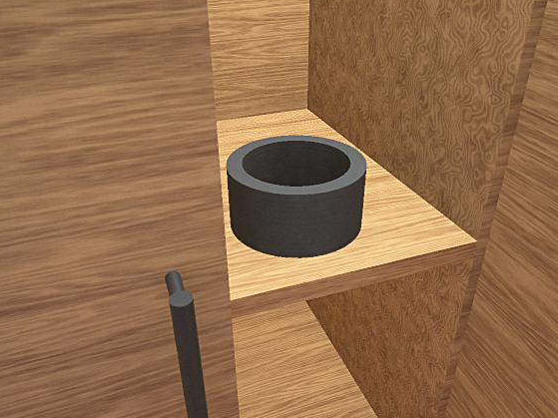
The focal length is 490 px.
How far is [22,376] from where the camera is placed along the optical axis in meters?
0.246

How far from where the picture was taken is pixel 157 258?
0.789 ft

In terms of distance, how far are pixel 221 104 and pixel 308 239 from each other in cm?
27.9

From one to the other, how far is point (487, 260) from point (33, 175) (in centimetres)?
29.1

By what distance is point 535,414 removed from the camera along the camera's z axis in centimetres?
32.2

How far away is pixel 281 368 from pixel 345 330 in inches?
3.77

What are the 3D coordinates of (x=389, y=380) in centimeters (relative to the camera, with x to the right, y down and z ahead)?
(11.5, 17.8, 50.9)

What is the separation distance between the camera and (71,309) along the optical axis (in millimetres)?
237

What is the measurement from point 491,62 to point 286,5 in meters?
0.282

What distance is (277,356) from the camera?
2.079 feet

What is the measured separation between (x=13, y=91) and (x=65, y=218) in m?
0.058

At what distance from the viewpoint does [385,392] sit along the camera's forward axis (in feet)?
1.716

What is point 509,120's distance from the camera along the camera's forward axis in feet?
0.973

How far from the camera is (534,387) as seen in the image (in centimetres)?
31.9

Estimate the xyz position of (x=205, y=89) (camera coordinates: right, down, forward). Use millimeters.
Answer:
(-32, -51, 209)

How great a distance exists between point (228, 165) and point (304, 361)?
0.372m

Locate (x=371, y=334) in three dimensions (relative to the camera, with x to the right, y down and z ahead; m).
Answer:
(0.100, 0.136, 0.530)

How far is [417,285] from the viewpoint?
424 mm
